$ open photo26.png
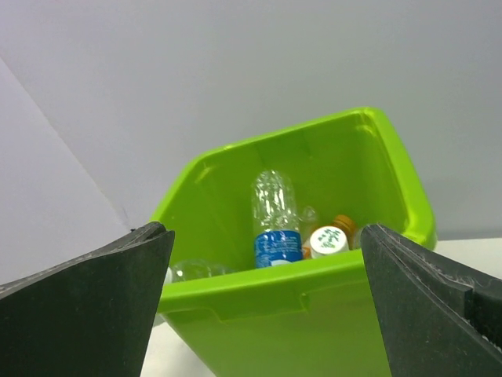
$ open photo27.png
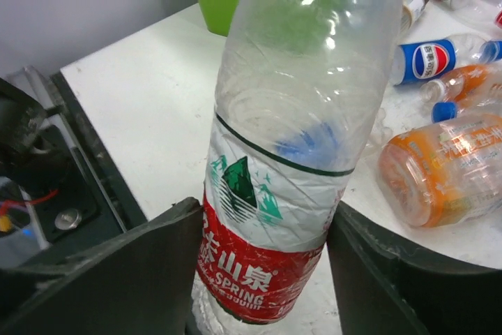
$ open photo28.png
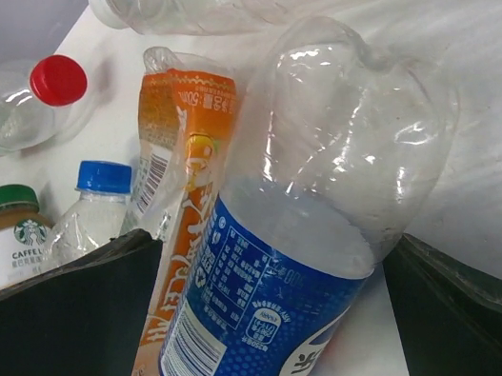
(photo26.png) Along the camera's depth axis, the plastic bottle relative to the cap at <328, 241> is farther.
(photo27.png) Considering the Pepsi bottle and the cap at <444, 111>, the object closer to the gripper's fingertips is the cap.
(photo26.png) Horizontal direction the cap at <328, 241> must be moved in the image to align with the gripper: left.
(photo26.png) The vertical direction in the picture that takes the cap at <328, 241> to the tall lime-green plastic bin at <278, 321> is down.
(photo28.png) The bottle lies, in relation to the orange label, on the left side of it in the image.
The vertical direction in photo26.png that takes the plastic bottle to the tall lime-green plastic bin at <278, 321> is down.
